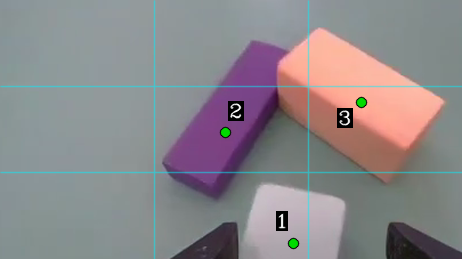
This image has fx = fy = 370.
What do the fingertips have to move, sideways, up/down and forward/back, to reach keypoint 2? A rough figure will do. 1 inch to the left / 1 inch up / 2 inches forward
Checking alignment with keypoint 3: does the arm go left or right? right
